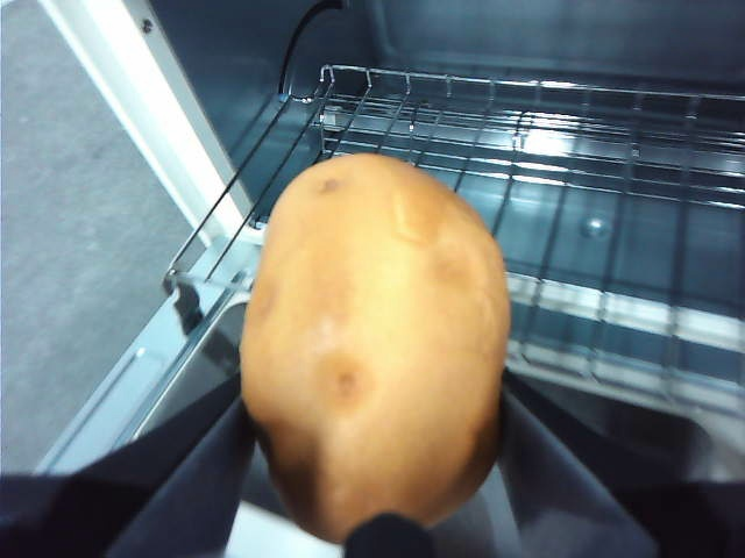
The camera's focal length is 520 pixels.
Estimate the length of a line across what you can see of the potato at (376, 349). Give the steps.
Real size ≈ 5.2 cm
Edges: (242, 336), (503, 363)
Size in pixels = sqrt((503 - 242)^2 + (363 - 336)^2) = 262 px
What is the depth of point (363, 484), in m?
0.088
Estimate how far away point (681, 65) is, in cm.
30.1
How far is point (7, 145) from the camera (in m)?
0.466
